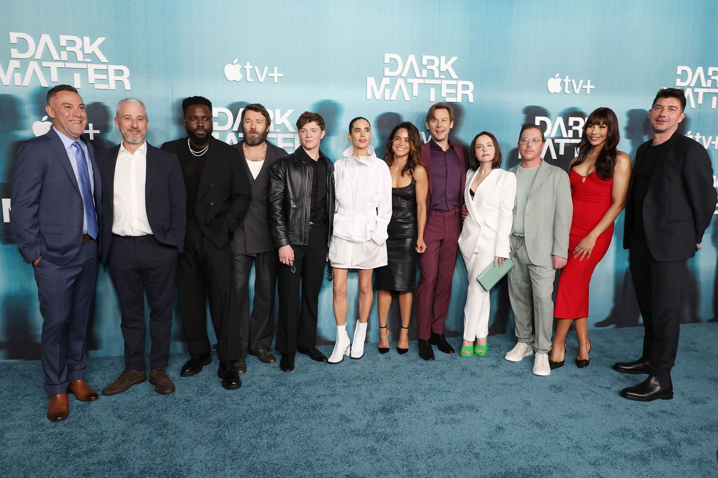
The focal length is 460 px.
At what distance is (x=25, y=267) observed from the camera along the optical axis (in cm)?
366

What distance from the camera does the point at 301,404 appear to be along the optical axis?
3.03 meters

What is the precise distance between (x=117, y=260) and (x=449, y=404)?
8.02 feet

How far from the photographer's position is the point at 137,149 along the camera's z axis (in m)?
3.11

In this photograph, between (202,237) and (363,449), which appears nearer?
(363,449)

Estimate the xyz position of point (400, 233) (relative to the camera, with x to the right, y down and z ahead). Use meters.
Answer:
(0.34, -0.04, 3.79)

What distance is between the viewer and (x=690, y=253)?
3.13 m

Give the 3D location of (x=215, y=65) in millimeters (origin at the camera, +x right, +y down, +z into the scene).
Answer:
(-1162, -1405, 3721)

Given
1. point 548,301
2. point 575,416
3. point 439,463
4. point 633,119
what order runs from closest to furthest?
point 439,463 < point 575,416 < point 548,301 < point 633,119

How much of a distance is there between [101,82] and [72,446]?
2.61 metres

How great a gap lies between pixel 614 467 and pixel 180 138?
3.68 m

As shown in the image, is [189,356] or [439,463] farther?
[189,356]

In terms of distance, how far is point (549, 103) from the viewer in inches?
171

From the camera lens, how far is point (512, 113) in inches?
169

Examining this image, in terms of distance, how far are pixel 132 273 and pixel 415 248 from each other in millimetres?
2136

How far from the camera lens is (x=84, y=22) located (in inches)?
138

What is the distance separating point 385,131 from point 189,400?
2652 mm

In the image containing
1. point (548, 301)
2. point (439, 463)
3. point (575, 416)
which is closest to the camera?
point (439, 463)

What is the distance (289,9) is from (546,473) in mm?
3729

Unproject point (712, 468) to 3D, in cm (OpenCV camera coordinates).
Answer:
(186, 121, 242)

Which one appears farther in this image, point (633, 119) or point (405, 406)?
point (633, 119)

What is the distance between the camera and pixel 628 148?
14.8 ft

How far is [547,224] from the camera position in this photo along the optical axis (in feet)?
11.6
